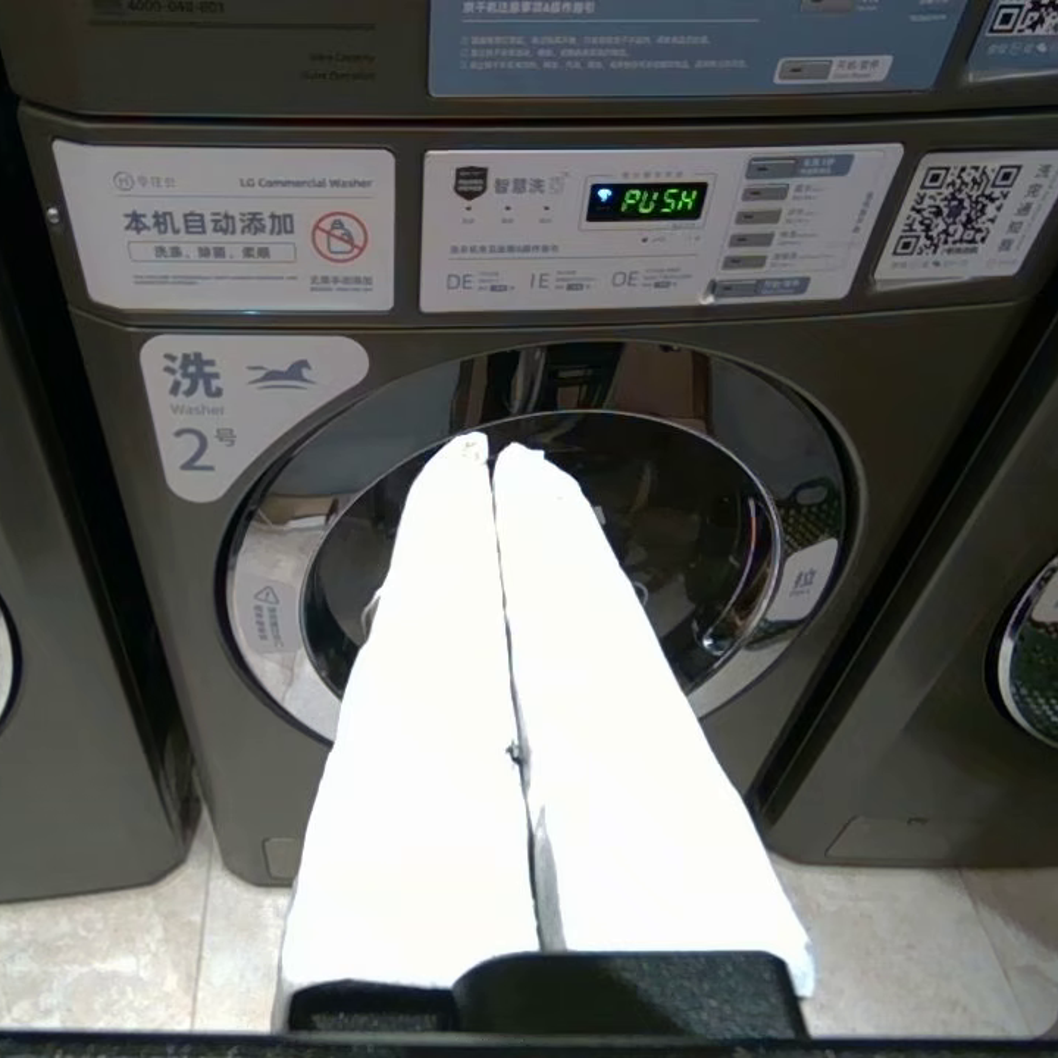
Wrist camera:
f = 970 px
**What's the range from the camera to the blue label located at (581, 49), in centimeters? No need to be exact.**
49 centimeters.

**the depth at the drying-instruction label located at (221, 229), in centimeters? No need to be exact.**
56 centimeters.

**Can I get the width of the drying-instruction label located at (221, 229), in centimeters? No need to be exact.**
10 centimeters.

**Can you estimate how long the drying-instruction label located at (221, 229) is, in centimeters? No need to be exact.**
19 centimeters.

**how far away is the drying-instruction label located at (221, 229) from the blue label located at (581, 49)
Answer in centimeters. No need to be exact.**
22 centimeters.

